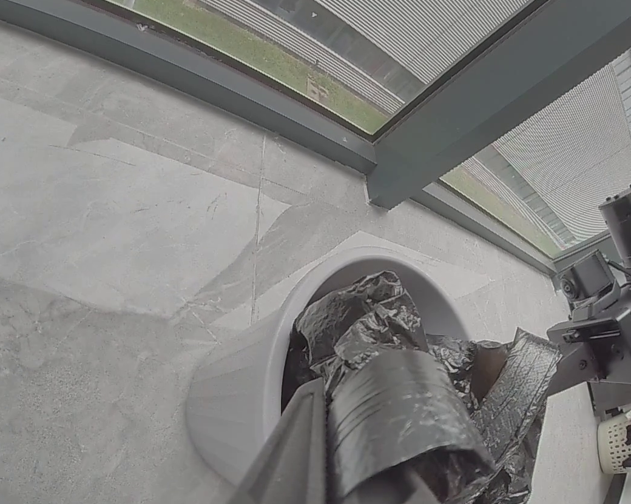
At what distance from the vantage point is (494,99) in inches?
18.44

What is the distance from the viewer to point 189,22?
450 millimetres

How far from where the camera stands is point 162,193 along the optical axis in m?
0.404

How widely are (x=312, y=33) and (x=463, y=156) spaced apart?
0.372 m

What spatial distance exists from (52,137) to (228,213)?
0.888ft

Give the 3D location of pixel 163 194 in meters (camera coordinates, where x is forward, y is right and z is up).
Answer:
(0.404, -0.210, 0.077)

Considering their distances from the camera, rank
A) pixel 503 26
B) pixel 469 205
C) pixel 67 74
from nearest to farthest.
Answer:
1. pixel 67 74
2. pixel 503 26
3. pixel 469 205

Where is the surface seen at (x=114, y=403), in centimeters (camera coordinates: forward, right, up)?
(27.9, -20.6, -16.0)

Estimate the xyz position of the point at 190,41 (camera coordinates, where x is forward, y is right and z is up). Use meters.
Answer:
(0.473, -0.231, 0.376)

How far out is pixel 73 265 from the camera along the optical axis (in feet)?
0.989

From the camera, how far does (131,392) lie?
0.967 feet

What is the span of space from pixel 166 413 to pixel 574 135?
1.138 metres

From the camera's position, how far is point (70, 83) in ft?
1.177

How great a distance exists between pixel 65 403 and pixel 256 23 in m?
0.612

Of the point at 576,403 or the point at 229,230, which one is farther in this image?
the point at 576,403

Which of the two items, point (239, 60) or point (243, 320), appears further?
point (239, 60)

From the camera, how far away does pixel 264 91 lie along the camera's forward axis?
0.551 m

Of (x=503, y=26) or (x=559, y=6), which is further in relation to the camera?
(x=503, y=26)

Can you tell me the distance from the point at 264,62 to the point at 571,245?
173.0 cm

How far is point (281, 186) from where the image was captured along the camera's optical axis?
546mm

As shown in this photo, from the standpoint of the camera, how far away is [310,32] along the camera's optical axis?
1.607ft

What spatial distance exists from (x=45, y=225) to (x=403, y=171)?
606 mm

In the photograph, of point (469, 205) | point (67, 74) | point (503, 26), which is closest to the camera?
point (67, 74)
